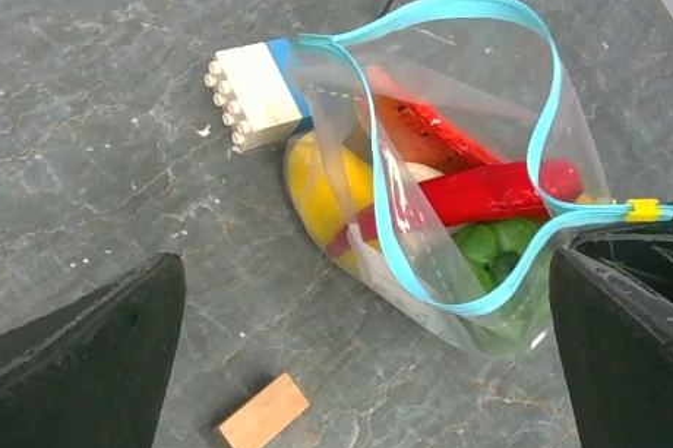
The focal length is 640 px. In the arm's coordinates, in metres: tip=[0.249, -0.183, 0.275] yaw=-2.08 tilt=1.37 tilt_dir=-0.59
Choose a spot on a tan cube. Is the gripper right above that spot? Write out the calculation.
Tan cube: at (278, 404)
Where the gripper would land: (183, 412)
Error right in the image ≈ 0.050 m
Error up in the image ≈ 0.004 m
Image right, in the arm's axes = (cos(yaw), sin(yaw)) = (cos(-2.08), sin(-2.08)) = (-0.487, -0.873)
Image up, in the arm's axes = (-sin(yaw), cos(yaw)) = (0.873, -0.487)
Move = error right × image right + error up × image up = 0.050 × (-0.487, -0.873) + 0.004 × (0.873, -0.487) = (-0.021, -0.046) m
New position = tip + move = (0.249, -0.183) + (-0.021, -0.046) = (0.228, -0.229) m
Distance to move = √((-0.021)² + (-0.046)²) = 0.051 m
Lined up (within 0.02 m)? 0.051 ≥ 0.02, so no
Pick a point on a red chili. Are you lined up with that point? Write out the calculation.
Red chili: at (484, 193)
Where the gripper would land: (183, 412)
Error right in the image ≈ 0.113 m
Error up in the image ≈ 0.092 m
Image right, in the arm's axes = (cos(yaw), sin(yaw)) = (cos(-2.08), sin(-2.08)) = (-0.487, -0.873)
Image up, in the arm's axes = (-sin(yaw), cos(yaw)) = (0.873, -0.487)
Move = error right × image right + error up × image up = 0.113 × (-0.487, -0.873) + 0.092 × (0.873, -0.487) = (0.025, -0.143) m
New position = tip + move = (0.249, -0.183) + (0.025, -0.143) = (0.274, -0.326) m
Distance to move = √(0.025² + (-0.143)²) = 0.145 m
Lined up (within 0.02 m)? 0.145 ≥ 0.02, so no
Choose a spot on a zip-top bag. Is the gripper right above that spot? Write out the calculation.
Zip-top bag: at (429, 240)
Where the gripper would land: (183, 412)
Error right in the image ≈ 0.077 m
Error up in the image ≈ 0.059 m
Image right, in the arm's axes = (cos(yaw), sin(yaw)) = (cos(-2.08), sin(-2.08)) = (-0.487, -0.873)
Image up, in the arm's axes = (-sin(yaw), cos(yaw)) = (0.873, -0.487)
Move = error right × image right + error up × image up = 0.077 × (-0.487, -0.873) + 0.059 × (0.873, -0.487) = (0.014, -0.096) m
New position = tip + move = (0.249, -0.183) + (0.014, -0.096) = (0.263, -0.279) m
Distance to move = √(0.014² + (-0.096)²) = 0.097 m
Lined up (within 0.02 m)? 0.097 ≥ 0.02, so no
